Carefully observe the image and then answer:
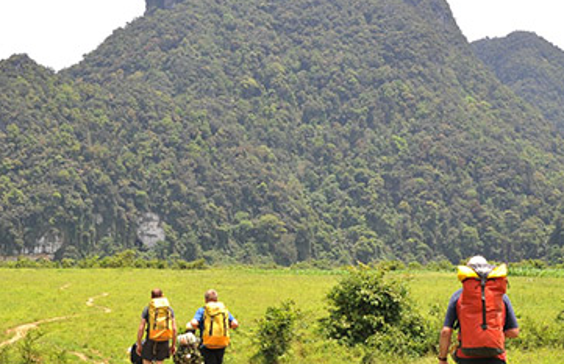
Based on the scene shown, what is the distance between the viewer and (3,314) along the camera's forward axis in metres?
29.2

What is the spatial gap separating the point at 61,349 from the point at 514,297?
25038 mm

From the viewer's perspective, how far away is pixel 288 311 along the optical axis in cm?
2304

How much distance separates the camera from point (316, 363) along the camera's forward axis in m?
21.9

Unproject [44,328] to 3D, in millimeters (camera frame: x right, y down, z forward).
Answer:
(-9499, 5883, 26698)

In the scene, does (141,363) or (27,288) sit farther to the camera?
(27,288)

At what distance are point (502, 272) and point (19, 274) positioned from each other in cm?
4927

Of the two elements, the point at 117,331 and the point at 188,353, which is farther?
the point at 117,331

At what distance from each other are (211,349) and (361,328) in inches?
456

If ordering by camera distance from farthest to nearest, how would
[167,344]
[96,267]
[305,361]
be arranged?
[96,267]
[305,361]
[167,344]

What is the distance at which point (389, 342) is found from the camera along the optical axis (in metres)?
22.6

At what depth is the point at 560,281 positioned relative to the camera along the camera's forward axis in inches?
1878

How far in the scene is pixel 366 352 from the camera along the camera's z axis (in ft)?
72.5

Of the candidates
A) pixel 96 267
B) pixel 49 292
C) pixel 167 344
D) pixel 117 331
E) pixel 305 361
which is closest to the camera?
pixel 167 344

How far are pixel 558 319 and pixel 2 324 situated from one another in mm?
21323

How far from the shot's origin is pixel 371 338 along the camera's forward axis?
23.1 m

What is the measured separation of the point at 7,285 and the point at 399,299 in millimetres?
26183

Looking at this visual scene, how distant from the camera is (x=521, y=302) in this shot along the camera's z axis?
35489 millimetres

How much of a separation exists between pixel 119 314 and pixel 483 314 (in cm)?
2524

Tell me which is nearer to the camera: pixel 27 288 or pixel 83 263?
pixel 27 288

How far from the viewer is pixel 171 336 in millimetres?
13577

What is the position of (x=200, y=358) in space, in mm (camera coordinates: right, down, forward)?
(-1983, 4306, 16380)

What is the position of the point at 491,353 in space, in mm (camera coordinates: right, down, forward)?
(2497, 2059, 8170)
